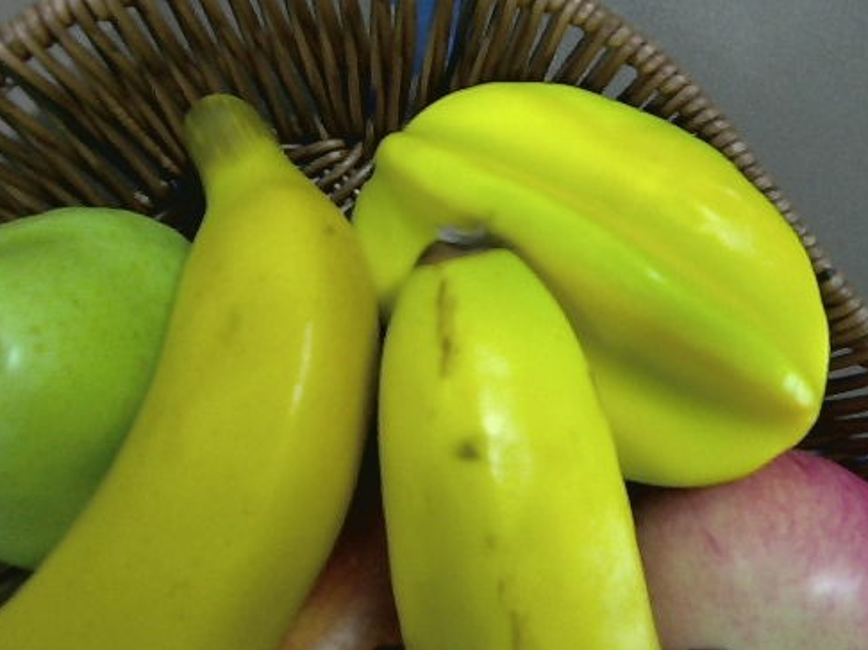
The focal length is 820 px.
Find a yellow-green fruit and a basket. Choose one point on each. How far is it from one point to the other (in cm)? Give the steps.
Yellow-green fruit: pixel (515, 554), depth ≈ 11.7 cm
Basket: pixel (340, 27), depth ≈ 19.5 cm
Offset in the image plane ≈ 10.2 cm
Depth offset = 19.5 - 11.7 = 7.8 cm
Straight-line distance = √(offset in the image plane² + depth offset²) = √(10.2² + 7.8²) = 12.8 cm
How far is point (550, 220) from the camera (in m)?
0.152
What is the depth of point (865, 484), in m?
0.170
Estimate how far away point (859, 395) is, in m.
0.194
